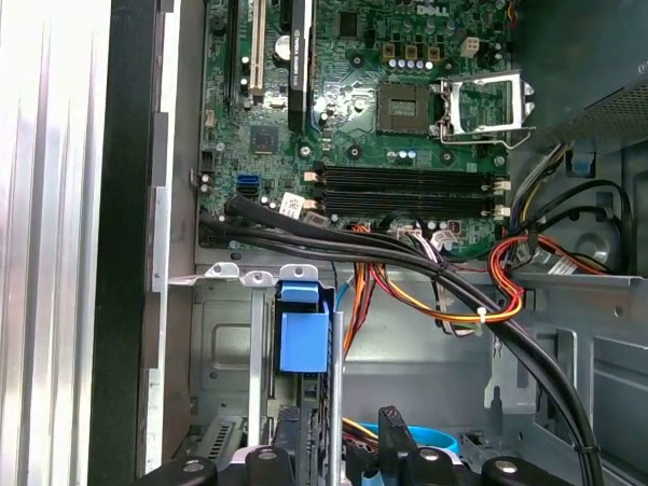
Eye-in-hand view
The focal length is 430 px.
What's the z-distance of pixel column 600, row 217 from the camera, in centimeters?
~35.7 cm

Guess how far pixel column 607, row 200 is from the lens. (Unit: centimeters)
~35.9 cm

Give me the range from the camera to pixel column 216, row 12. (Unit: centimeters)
~33.6 cm

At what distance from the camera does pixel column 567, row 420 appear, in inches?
~8.8 in

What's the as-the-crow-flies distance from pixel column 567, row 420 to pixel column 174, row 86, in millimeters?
~256 mm

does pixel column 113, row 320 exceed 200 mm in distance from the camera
no

